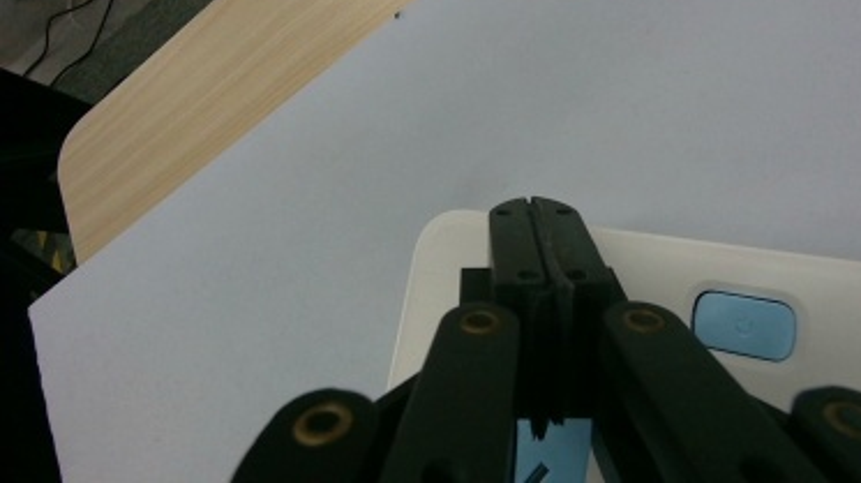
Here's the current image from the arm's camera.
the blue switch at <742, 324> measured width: 0.011 m
